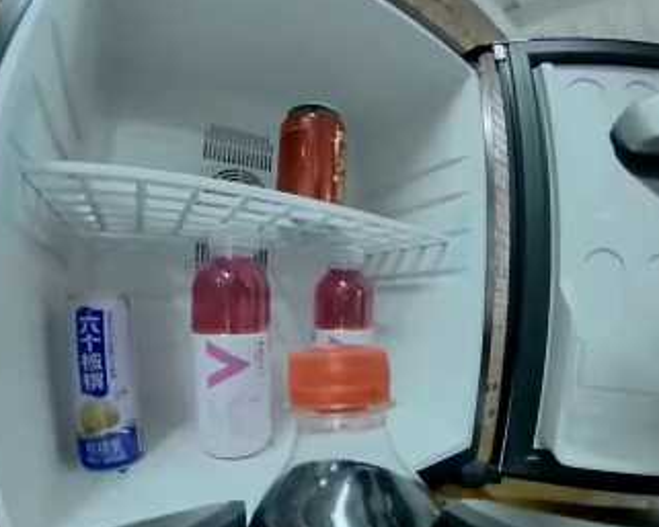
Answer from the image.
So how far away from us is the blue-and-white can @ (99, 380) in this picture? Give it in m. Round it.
Its depth is about 0.18 meters.
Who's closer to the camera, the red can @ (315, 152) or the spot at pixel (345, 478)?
Should be the spot at pixel (345, 478).
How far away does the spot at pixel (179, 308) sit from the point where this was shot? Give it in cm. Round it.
Estimated at 32 centimeters.
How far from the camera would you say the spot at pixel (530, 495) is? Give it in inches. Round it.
Roughly 9 inches.
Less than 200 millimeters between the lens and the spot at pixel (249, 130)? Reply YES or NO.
NO
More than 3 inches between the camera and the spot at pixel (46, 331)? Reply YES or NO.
YES
